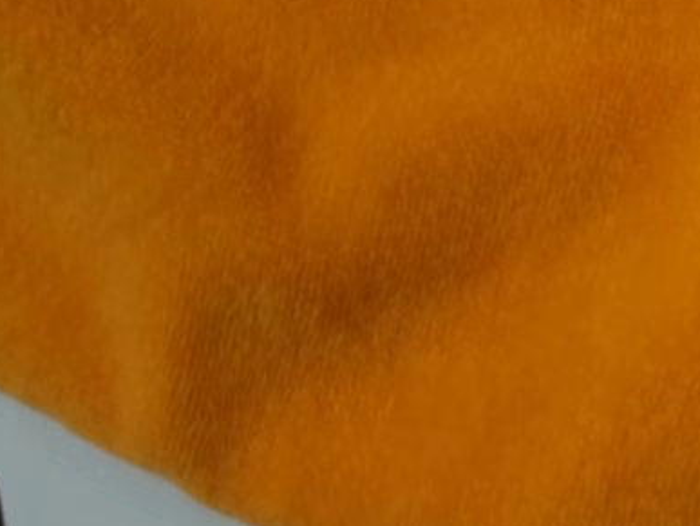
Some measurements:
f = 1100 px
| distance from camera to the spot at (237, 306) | 8.1in. |
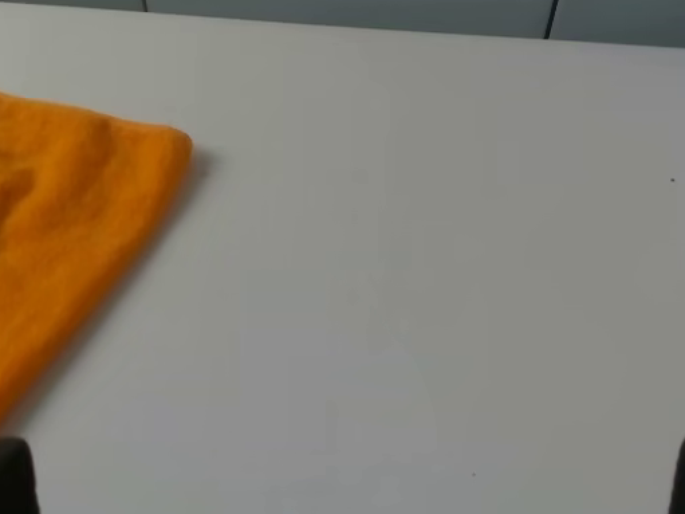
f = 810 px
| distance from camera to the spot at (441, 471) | 14.6in. |
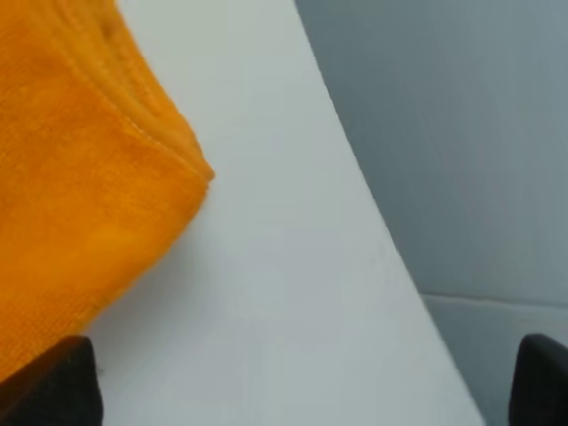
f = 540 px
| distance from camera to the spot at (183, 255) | 8.9in. |
